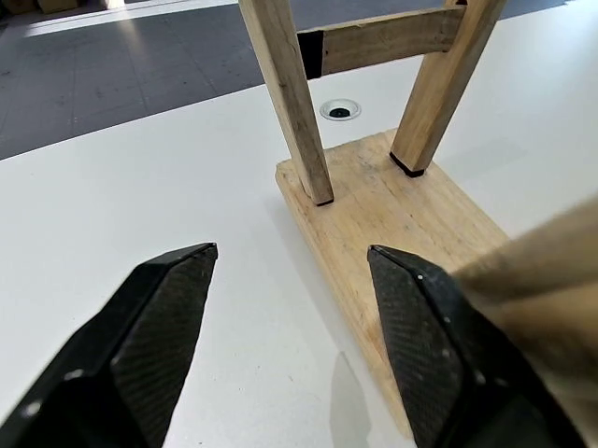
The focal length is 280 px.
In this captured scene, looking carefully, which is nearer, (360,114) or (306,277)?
(306,277)

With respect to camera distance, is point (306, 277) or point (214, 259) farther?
point (306, 277)

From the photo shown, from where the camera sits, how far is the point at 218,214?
11.37 inches

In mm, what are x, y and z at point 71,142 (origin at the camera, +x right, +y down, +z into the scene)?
(-303, -129, 379)

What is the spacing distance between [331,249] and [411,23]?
0.15m

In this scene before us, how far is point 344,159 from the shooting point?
27.2 cm

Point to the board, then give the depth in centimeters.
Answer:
(391, 200), 24.3 centimeters

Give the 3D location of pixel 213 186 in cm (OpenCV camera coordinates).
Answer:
(-9.5, -5.9, 31.5)

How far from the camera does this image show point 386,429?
0.573 ft

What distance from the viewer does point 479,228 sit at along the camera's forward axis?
0.23 meters

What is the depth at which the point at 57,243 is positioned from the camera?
0.909ft

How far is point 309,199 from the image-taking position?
241 mm

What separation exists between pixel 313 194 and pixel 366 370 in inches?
5.34

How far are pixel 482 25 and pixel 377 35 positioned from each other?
66 mm

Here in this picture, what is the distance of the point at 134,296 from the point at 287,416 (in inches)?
6.23

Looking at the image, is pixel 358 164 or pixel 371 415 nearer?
pixel 371 415

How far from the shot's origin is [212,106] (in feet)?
1.37

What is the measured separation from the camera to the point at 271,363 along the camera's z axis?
199 mm
